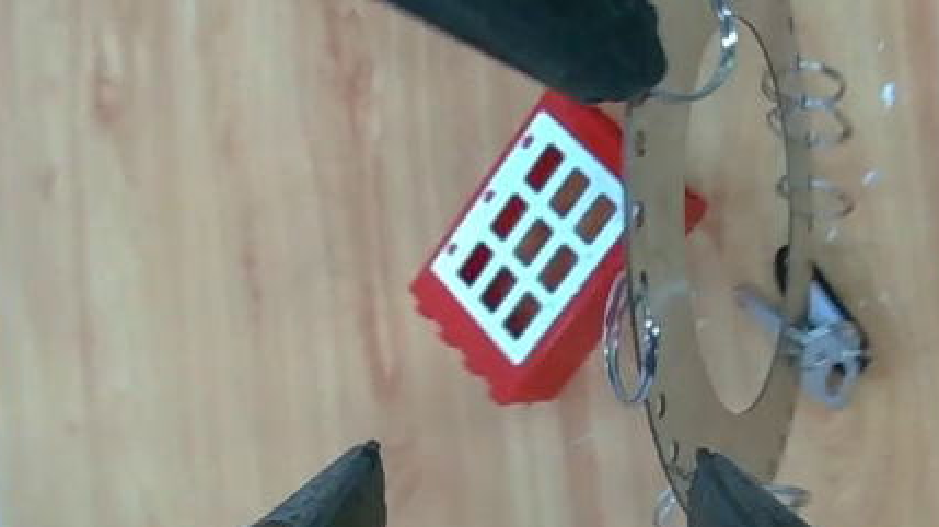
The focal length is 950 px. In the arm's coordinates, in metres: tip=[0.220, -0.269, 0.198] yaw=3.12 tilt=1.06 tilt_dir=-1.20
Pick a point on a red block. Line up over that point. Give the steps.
Red block: at (511, 285)
Spot straight below the gripper: (861, 439)
Error right in the picture ≈ -0.112 m
Error up in the picture ≈ 0.053 m
Picture right, in the arm's axes = (cos(yaw), sin(yaw)) = (cos(3.12), sin(3.12)) = (-1.000, 0.022)
Picture up, in the arm's axes = (-sin(yaw), cos(yaw)) = (-0.022, -1.000)
Move = error right × picture right + error up × picture up = -0.112 × (-1.000, 0.022) + 0.053 × (-0.022, -1.000) = (0.111, -0.055) m
New position = tip + move = (0.220, -0.269) + (0.111, -0.055) = (0.331, -0.324) m
Length of the move = √(0.111² + (-0.055)²) = 0.124 m
Lined up before moving (within 0.02 m)? 0.124 ≥ 0.02, so no
